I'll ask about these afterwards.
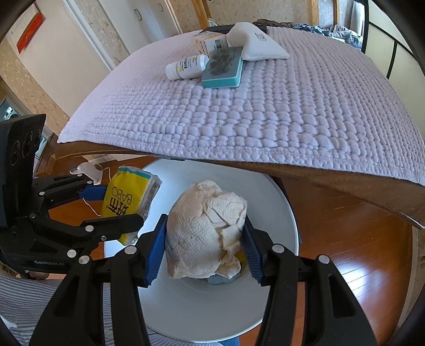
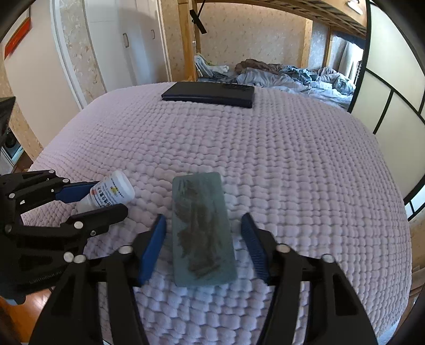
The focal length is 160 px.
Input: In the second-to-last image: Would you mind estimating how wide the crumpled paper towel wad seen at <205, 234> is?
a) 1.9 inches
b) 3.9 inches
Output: a) 1.9 inches
